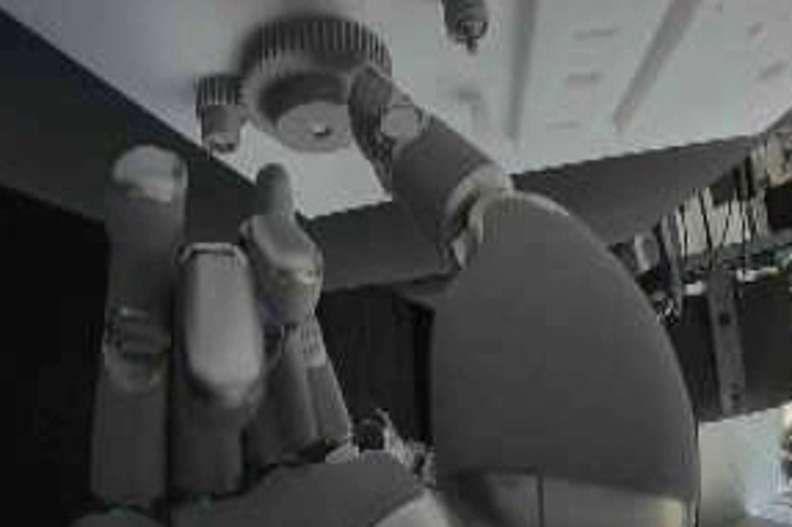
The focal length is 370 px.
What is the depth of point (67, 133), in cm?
16.4
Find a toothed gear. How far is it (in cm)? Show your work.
Pixel: (299, 75)
Opposite edges: (273, 137), (341, 20)
Apparent size = sqrt((341 - 273)^2 + (137 - 20)^2) = 135 px
Real size: about 4.5 cm
Depth = focal length * real size / apparent size = 370 * 4.5 / 135 = 12.3 cm
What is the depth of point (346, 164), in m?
0.22
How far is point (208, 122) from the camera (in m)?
0.14
